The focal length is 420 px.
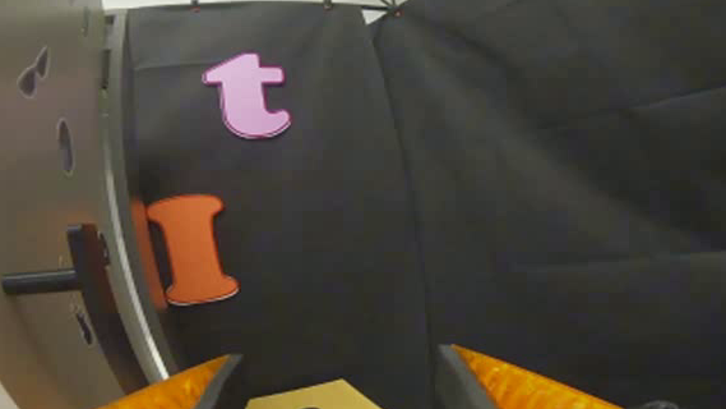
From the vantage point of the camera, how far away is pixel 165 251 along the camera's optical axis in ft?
2.55

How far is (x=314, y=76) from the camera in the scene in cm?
89.8

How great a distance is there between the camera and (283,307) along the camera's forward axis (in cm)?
87.2

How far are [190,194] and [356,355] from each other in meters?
0.57

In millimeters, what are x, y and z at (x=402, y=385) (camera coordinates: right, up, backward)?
(107, -524, -969)

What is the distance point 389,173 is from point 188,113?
0.47 metres

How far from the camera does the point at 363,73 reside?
0.96 metres

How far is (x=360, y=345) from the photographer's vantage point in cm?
94.1

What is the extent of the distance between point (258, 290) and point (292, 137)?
15.07 inches

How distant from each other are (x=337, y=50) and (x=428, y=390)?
100.1cm

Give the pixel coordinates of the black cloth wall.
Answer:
(591, 162)

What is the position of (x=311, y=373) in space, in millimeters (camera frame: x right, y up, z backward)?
(-114, -452, -898)

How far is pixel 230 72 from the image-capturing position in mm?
813

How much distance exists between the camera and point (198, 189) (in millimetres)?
798

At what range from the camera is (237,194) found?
82.9cm
